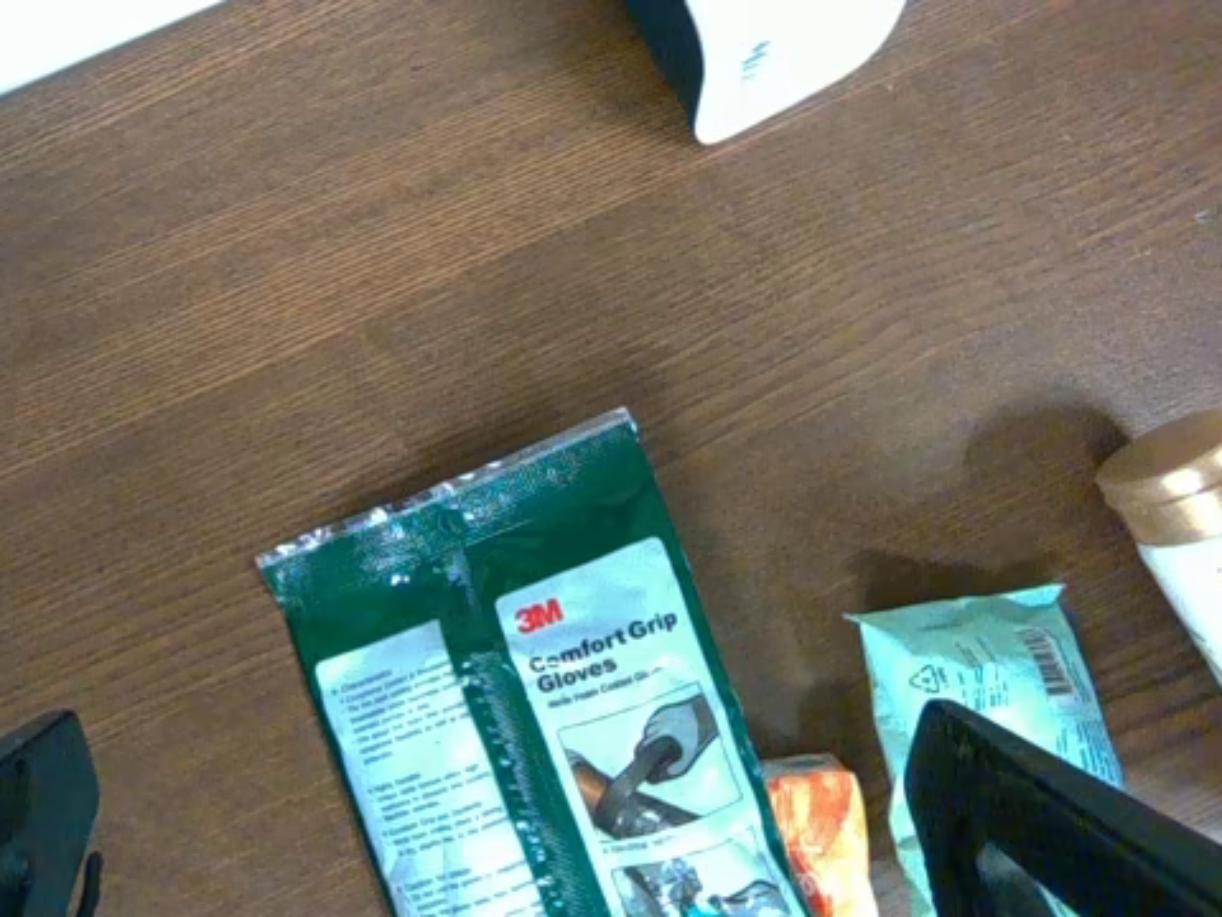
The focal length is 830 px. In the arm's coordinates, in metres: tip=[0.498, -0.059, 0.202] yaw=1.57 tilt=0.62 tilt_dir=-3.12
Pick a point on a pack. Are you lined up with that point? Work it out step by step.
Pack: at (535, 727)
Spot straight below the gripper: (511, 654)
Offset right in the picture ≈ 0.008 m
Offset up in the picture ≈ -0.024 m
Picture right, in the arm's axes = (cos(yaw), sin(yaw)) = (cos(1.57), sin(1.57)) = (0.001, 1.000)
Picture up, in the arm's axes = (-sin(yaw), cos(yaw)) = (-1.000, 0.001)
Move = offset right · picture right + offset up · picture up = 0.008 · (0.001, 1.000) + (-0.024) · (-1.000, 0.001) = (0.024, 0.008) m
Goal = tip + move = (0.498, -0.059) + (0.024, 0.008) = (0.522, -0.051) m
Distance to move = √(0.024² + 0.008²) = 0.025 m
Lined up (within 0.02 m)? 0.025 ≥ 0.02, so no
